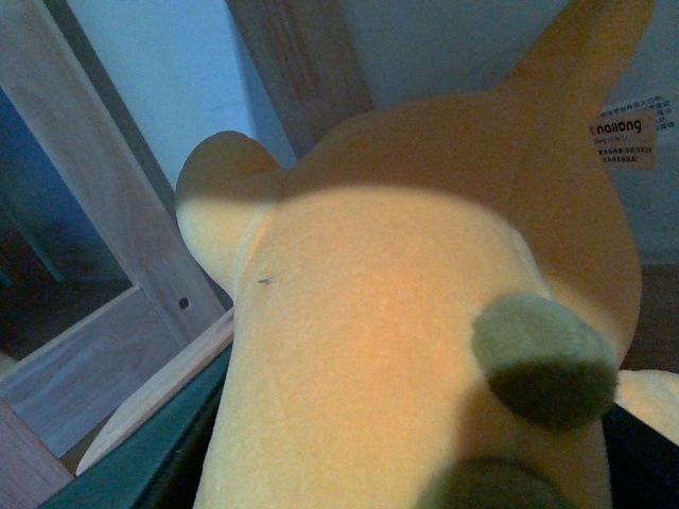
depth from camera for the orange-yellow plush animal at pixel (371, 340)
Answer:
It's roughly 2.4 inches from the lens.
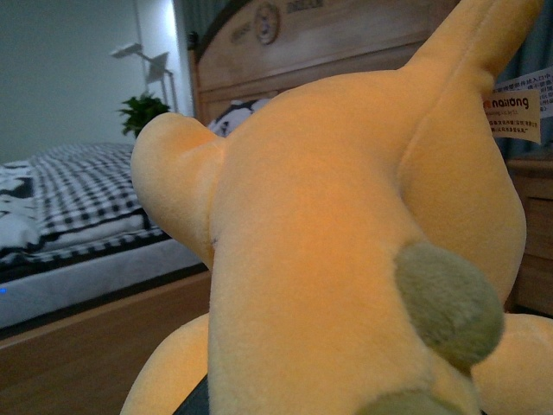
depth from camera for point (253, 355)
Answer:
It's roughly 2.4 inches from the lens.
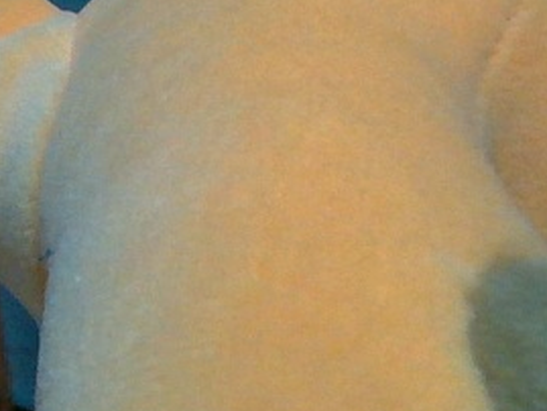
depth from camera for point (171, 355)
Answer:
It's roughly 2.6 inches from the lens.
